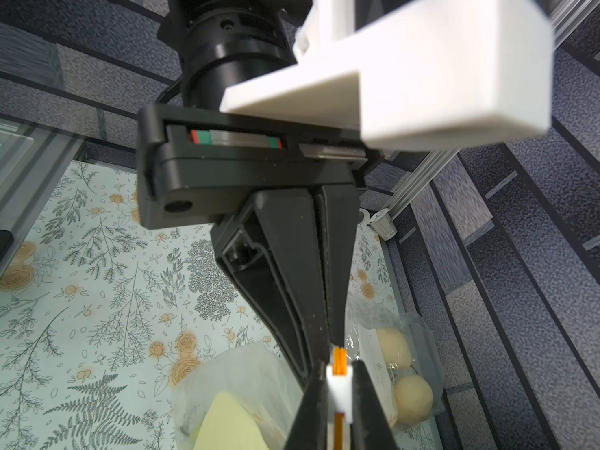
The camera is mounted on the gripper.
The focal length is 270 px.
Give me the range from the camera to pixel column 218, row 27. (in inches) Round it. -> 5
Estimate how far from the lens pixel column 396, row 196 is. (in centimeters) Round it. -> 76
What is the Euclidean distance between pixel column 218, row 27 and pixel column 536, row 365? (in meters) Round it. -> 0.60
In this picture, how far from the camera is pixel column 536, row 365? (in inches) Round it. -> 16
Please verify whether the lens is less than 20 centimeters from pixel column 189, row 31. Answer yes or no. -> yes
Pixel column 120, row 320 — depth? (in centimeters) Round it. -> 45
